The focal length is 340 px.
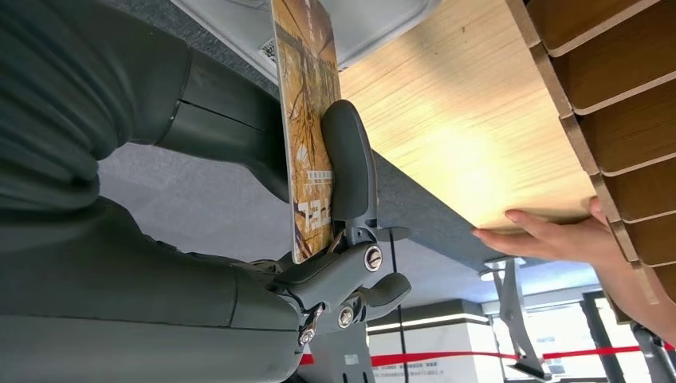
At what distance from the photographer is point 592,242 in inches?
14.50

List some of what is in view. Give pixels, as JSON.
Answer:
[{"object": "card reader", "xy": [240, 24]}]

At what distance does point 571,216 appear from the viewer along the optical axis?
0.41 m

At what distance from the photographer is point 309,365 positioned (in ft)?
3.72
